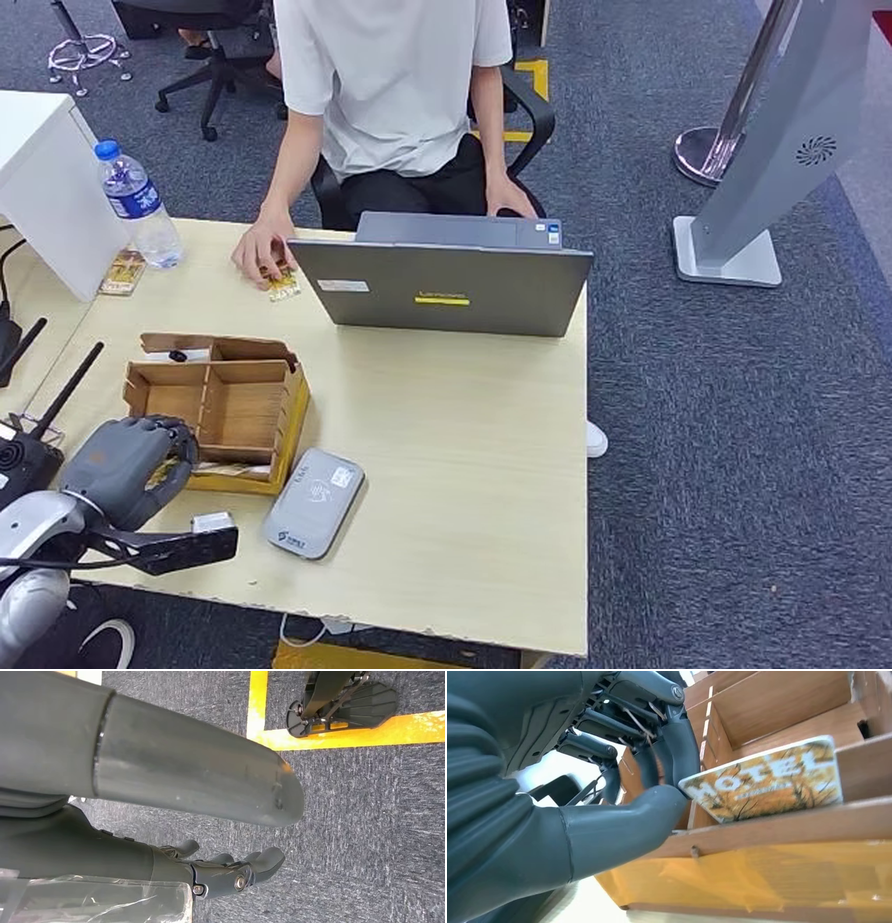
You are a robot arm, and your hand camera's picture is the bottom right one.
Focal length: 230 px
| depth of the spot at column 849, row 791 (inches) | 4.3 |
